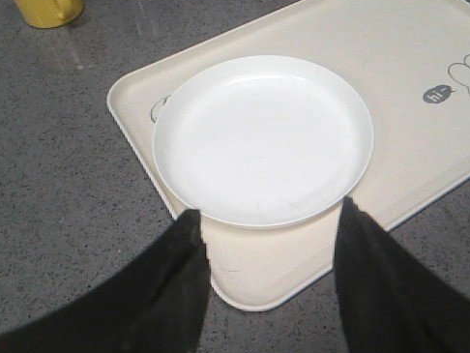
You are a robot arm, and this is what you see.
1. Let's figure out how wide the round white plate is. In mm, please. Leave out the unit.
181
2. Estimate the real-world distance between the tray at pixel column 455, row 88 and the round white plate at pixel column 265, row 136. In mm, please. Leave out the unit.
185
